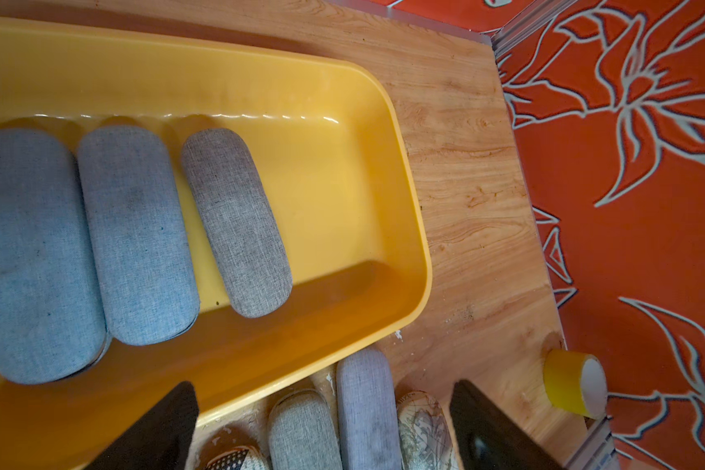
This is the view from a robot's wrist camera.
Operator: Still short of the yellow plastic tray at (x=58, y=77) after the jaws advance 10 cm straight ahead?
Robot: Yep
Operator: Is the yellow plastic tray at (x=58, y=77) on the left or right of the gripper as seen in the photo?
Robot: Left
